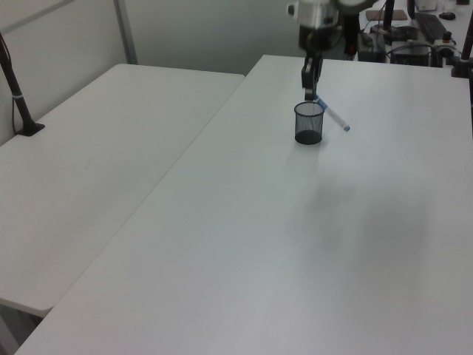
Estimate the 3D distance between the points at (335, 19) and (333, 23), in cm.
1.0
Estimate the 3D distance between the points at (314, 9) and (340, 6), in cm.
10.7
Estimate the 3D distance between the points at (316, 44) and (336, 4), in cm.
14.3
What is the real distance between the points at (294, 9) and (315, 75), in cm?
15.5
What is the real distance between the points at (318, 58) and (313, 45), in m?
0.043
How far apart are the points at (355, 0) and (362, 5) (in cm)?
1.9
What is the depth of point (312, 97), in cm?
108.3
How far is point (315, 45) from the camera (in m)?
0.990
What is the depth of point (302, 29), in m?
0.991
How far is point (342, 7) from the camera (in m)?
0.845
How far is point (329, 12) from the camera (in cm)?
94.8
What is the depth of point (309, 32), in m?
0.981
